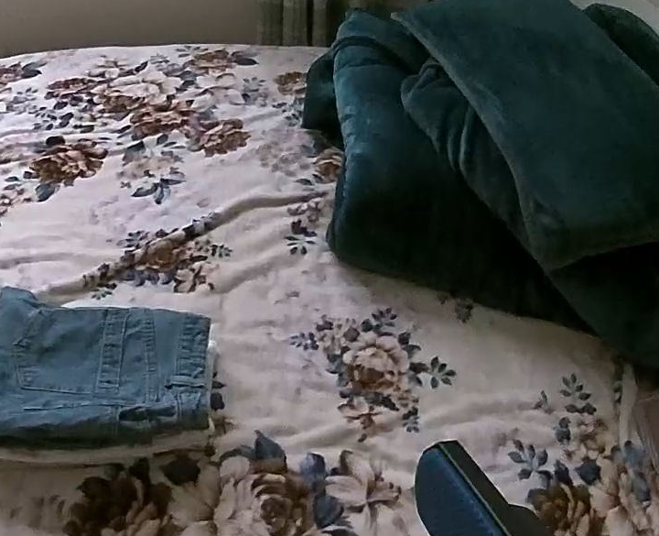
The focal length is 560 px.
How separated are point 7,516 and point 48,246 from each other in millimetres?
531

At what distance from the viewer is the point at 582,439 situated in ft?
2.777

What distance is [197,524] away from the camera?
653 mm

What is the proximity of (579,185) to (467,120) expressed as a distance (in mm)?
243

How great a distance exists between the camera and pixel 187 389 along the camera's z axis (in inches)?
27.77

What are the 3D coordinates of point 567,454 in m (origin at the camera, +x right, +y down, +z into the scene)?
(0.397, 0.286, 0.822)

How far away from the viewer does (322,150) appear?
130.6 cm

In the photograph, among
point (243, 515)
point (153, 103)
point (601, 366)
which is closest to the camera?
point (243, 515)

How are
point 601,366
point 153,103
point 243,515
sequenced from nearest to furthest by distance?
point 243,515 → point 601,366 → point 153,103

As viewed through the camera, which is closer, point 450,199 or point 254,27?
point 450,199

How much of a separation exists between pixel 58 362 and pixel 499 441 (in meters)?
0.660

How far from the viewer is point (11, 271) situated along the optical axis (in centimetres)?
89.8

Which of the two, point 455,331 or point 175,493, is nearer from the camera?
point 175,493

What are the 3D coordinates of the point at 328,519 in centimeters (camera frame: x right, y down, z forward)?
(1.2, 32.4, 69.4)

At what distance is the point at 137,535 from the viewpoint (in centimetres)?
62.4

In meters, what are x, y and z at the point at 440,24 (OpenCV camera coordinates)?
(0.267, -0.520, 1.148)

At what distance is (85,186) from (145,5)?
97.7 cm

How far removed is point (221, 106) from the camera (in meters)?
1.384

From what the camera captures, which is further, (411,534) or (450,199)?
(450,199)

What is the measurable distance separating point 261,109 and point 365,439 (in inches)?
35.80

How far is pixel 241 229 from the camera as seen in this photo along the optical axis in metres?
1.071

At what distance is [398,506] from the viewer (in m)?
0.724

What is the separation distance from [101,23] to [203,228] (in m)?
1.170
